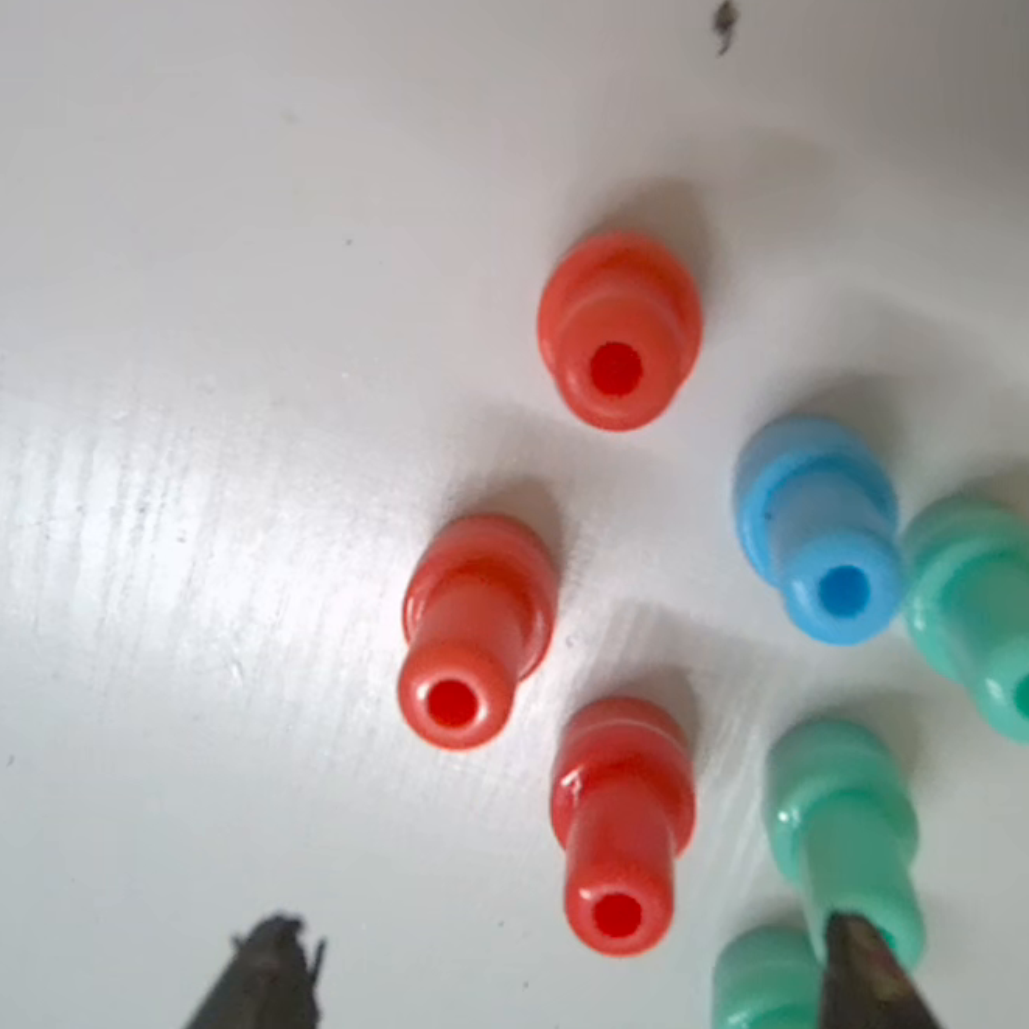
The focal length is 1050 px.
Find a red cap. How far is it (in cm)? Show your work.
Location: (617, 300)
Edge pixels: (567, 404), (669, 251)
Size in pixels = √((669 - 567)² + (404 - 251)²) = 184 px
True size ≈ 2.7 cm
Depth = focal length × true size / size in pixels = 1050 × 2.7 / 184 = 15.4 cm
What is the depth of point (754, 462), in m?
0.163
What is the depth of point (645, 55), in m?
0.157
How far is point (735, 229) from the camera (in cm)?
16.4
